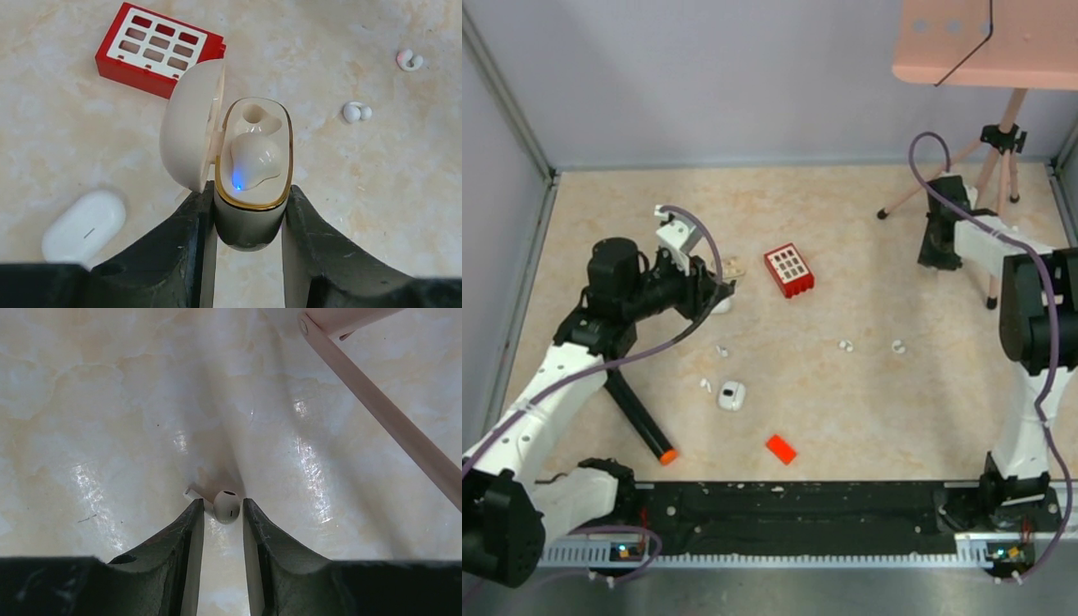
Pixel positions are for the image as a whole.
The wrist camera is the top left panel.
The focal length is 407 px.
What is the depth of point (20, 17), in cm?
37.6
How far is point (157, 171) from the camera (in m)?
0.349
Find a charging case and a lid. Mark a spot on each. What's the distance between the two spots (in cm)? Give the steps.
Charging case: at (253, 200), depth ~ 11.3 cm
Lid: at (191, 127), depth ~ 11.4 cm
Offset across the image ~ 2.7 cm
Depth offset = 11.4 - 11.3 = 0.1 cm
Distance = sqrt(offset across the image**2 + depth offset**2) = sqrt(2.7**2 + 0.1**2) = 2.7 cm
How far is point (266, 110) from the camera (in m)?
0.126
